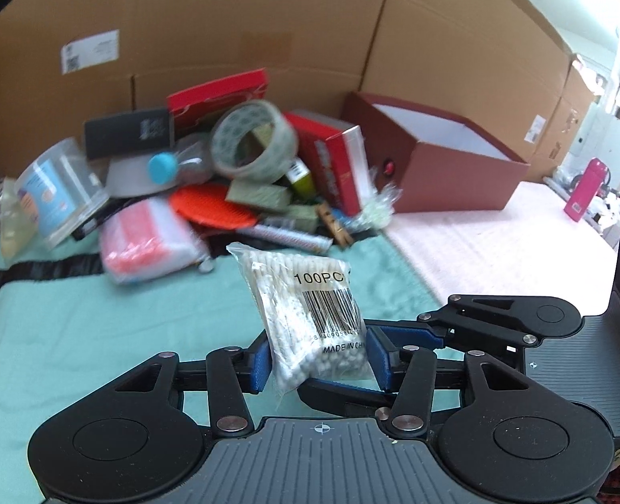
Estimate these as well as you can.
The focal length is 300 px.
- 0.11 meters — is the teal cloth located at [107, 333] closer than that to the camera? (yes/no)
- no
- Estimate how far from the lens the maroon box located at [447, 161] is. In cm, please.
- 32.2 centimeters
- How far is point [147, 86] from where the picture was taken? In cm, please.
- 28.6 centimeters
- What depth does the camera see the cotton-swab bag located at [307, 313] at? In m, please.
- 0.131 meters
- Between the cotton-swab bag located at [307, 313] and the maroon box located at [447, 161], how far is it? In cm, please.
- 28.8 centimeters
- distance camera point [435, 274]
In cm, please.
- 29.5 centimeters
